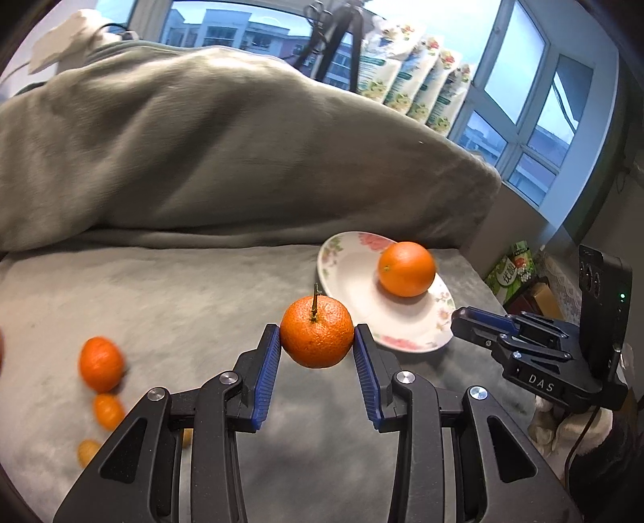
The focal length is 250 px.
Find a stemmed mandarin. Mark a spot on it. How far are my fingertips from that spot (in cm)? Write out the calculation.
Where the fingertips would meet: pixel (316, 331), depth ≈ 13.1 cm
Stemmed mandarin: pixel (317, 333), depth ≈ 10.6 cm
Ahead = object depth - fingertip depth = 10.6 - 13.1 = -2.5 cm
Right of the fingertips ≈ 0.0 cm
Down from the fingertips ≈ -0.6 cm
Total distance = √(ahead² + right² + down²) = √((-2.5)² + 0.0² + (-0.6)²) = 2.6 cm
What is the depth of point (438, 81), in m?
0.36
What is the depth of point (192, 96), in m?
0.15
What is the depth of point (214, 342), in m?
0.18
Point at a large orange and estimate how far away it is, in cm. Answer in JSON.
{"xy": [407, 268], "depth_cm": 25.6}
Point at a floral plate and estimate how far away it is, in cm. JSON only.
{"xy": [354, 299], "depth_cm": 26.5}
